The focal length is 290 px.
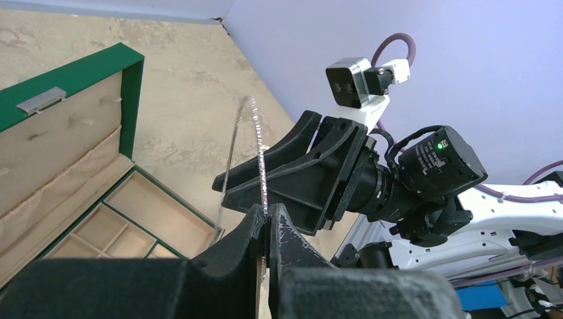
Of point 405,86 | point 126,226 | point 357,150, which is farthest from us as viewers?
point 405,86

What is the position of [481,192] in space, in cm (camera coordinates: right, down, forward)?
(24.4, 3.7, 35.3)

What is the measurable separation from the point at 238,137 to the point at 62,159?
0.397 m

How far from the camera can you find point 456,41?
2.064 feet

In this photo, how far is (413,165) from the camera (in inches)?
10.39

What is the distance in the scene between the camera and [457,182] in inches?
9.46

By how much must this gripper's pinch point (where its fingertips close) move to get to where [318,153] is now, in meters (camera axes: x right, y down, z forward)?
(0.033, -0.032, 0.076)

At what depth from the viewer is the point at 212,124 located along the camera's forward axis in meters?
0.629

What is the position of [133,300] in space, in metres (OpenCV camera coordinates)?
(-0.016, 0.015, 0.030)

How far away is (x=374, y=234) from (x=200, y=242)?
56.7 cm

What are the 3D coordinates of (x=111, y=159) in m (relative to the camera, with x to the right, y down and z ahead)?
(-0.231, -0.004, 0.377)

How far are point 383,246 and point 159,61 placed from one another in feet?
1.992

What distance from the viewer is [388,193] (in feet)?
0.895

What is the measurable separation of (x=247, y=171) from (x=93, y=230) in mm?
238

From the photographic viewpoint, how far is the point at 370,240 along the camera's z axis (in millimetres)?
798

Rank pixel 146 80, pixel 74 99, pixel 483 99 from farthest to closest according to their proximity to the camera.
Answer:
pixel 483 99, pixel 146 80, pixel 74 99

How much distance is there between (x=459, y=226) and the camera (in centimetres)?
31.1

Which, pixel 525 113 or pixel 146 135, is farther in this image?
pixel 525 113

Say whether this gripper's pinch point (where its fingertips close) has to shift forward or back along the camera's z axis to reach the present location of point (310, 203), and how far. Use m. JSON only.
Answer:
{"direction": "forward", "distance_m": 0.079}

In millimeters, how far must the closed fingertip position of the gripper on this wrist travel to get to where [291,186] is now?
76

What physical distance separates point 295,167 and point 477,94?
623mm

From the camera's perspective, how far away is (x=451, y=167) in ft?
0.780

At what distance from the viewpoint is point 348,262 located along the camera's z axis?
0.673 metres

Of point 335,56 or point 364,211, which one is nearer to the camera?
point 364,211

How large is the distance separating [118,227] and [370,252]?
0.441 metres

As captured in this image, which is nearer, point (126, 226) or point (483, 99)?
point (126, 226)

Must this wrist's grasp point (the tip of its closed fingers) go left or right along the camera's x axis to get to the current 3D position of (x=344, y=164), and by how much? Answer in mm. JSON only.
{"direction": "right", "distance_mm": 53}
